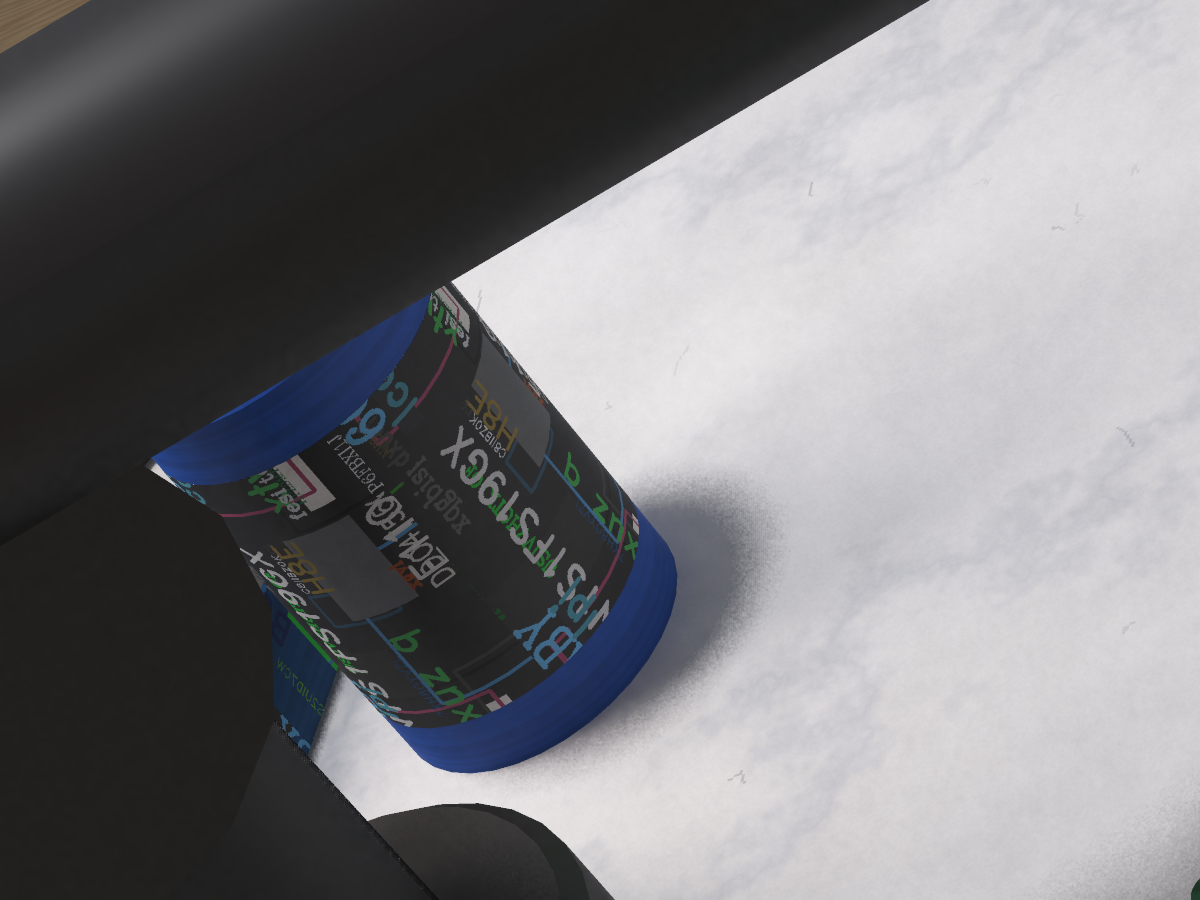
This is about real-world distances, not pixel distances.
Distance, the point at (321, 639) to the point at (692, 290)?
14.2 cm
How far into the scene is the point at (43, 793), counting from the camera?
85.0 cm
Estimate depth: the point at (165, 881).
86.7 cm
